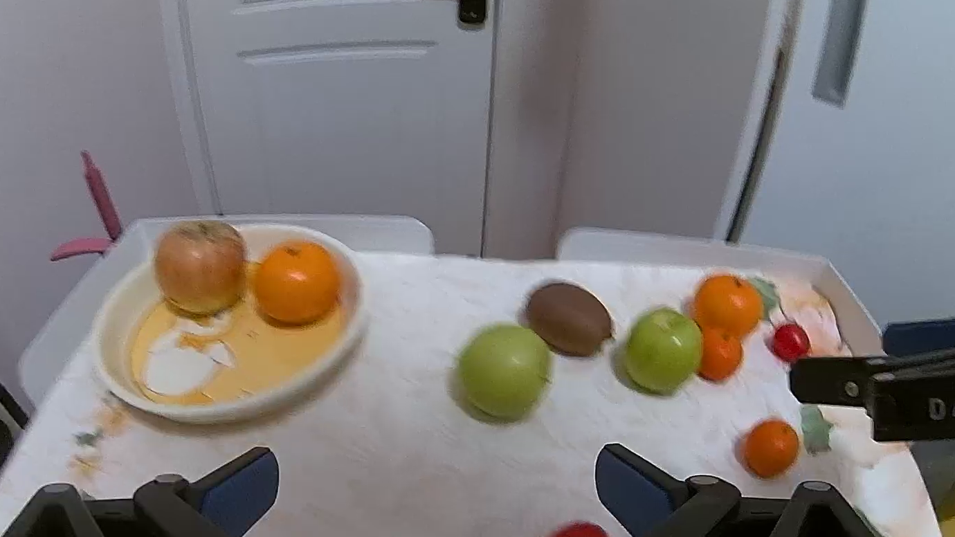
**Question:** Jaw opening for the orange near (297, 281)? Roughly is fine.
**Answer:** Best guess: 6 cm.

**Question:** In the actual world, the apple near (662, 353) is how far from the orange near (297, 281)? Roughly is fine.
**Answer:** That's roughly 24 cm.

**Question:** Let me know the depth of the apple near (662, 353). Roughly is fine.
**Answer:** Depth: 30 cm.

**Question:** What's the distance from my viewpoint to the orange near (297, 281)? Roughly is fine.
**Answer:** That's 33 cm.

